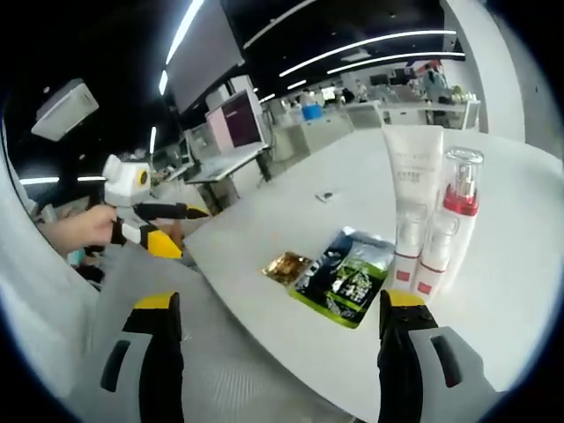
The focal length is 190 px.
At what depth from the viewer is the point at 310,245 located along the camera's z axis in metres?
0.330

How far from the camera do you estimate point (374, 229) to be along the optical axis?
298 mm

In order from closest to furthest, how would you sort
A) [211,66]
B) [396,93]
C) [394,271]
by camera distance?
[394,271]
[211,66]
[396,93]

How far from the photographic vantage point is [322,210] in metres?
0.416

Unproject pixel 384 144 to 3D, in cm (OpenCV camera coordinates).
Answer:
(44.8, -28.7, 66.5)

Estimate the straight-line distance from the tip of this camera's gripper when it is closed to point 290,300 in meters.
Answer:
0.135

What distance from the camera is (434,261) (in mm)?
111

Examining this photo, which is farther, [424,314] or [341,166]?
[341,166]

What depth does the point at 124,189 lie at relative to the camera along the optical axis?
0.203 m

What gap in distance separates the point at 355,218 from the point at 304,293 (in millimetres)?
185

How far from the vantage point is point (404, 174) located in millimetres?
143

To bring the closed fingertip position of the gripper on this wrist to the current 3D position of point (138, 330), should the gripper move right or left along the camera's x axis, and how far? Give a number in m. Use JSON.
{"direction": "left", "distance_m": 0.073}

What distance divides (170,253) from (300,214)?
30.5 cm

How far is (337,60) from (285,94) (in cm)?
162.4

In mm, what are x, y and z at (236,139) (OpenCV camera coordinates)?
(-185, -319, 761)

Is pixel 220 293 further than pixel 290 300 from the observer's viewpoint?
Yes

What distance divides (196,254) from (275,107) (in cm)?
466.3

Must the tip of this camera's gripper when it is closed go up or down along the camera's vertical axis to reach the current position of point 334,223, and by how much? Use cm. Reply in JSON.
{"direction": "up", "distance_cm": 3.4}

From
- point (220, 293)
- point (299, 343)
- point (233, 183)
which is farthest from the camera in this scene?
point (233, 183)

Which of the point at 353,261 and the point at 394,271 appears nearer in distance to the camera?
the point at 394,271

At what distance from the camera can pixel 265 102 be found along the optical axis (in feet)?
13.562

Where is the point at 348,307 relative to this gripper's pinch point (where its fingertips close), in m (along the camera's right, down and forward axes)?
(0.074, 0.063, 0.070)

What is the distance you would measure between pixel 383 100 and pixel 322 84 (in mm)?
1553

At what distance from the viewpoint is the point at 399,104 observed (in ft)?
6.653

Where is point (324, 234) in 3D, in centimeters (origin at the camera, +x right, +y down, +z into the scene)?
(8.5, 4.2, 34.1)

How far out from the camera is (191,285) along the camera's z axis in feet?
1.137

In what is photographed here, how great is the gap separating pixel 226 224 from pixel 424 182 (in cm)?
50.4
